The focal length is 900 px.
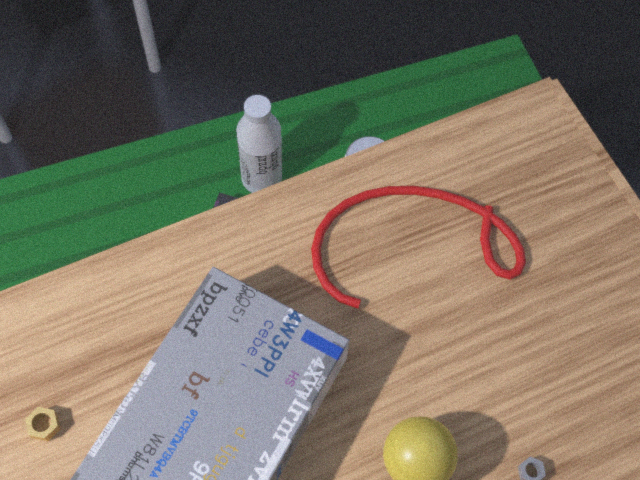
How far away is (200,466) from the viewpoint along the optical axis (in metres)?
0.463

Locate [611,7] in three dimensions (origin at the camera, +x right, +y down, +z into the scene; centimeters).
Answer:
(73.2, -58.4, 226.6)

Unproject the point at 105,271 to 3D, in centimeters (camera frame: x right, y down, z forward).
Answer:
(-13.0, 1.9, 54.6)

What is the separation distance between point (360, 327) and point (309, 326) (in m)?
0.050

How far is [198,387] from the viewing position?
480mm

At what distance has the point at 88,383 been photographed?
51.7 centimetres

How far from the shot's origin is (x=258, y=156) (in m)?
1.060

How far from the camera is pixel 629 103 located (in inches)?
84.48

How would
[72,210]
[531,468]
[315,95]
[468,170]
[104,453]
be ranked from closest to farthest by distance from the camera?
[104,453] < [531,468] < [468,170] < [72,210] < [315,95]

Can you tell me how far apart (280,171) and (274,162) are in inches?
1.64

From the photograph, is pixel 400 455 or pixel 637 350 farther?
pixel 637 350

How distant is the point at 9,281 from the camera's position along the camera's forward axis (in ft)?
3.569

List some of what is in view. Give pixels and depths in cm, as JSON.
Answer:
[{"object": "ball", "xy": [420, 450], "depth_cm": 46.7}]

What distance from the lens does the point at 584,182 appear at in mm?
582

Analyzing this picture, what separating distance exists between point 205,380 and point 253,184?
2.166 feet

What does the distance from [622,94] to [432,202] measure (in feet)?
5.717

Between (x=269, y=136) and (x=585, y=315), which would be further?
(x=269, y=136)

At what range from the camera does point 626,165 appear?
2073 mm
